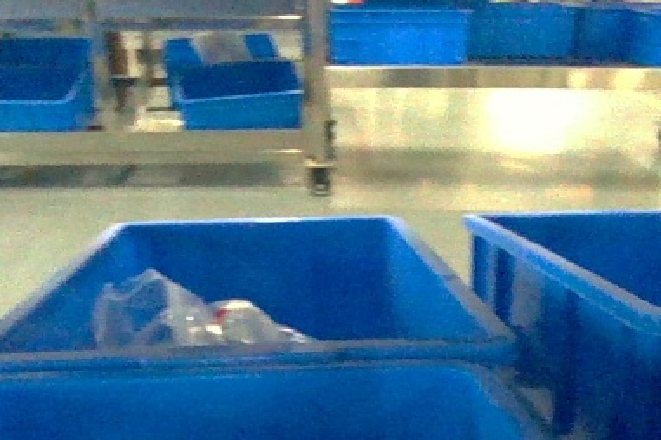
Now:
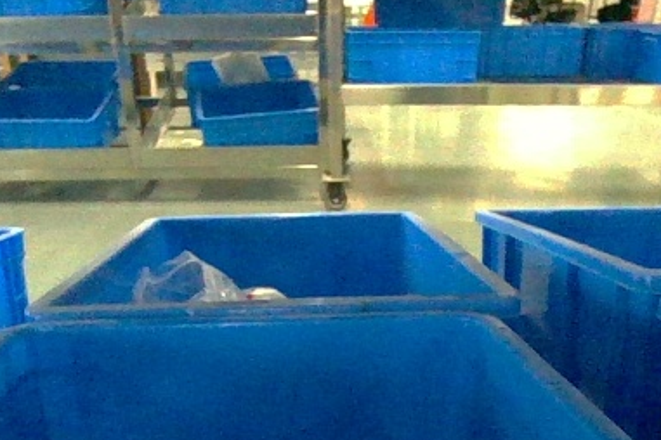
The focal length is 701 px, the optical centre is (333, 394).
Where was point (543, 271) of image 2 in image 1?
[537, 290]
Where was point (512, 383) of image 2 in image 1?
out of view
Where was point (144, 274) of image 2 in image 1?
[107, 290]
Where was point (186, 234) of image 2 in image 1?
[154, 241]
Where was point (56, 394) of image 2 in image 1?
out of view
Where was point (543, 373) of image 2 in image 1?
out of view
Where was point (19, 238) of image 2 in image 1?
out of view
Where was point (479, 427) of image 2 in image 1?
out of view
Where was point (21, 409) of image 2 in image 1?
out of view
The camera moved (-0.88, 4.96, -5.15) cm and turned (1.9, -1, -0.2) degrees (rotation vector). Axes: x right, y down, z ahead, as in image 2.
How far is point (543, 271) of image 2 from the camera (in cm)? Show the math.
In image 1: (537, 290)
Lens distortion: small
Corrected for the turn = (537, 290) rotated by (-1.9, 1, 0.2) degrees = (550, 314)
Disparity in y = 314 − 271 = 43 px
Pixels from centre = 314 − 394 = -80 px
Depth = (focal length × move down − pixels from centre × move ahead) ÷ disparity = (701 × 4.96 − (-80) × (-5.15)) ÷ 43 = (3476.96 − 412) ÷ 43 = 3064.96 ÷ 43 = 71.3 cm
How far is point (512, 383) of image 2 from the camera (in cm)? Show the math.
In image 1: out of view, so can't triangulate
Estimated depth ≈ 39.0 cm
